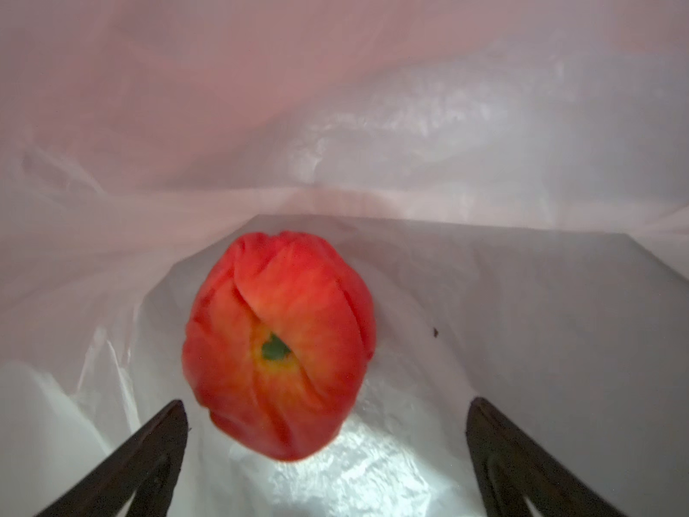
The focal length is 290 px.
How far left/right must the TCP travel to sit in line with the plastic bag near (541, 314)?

right by 8.8 centimeters

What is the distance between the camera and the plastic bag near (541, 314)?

11.8 centimeters

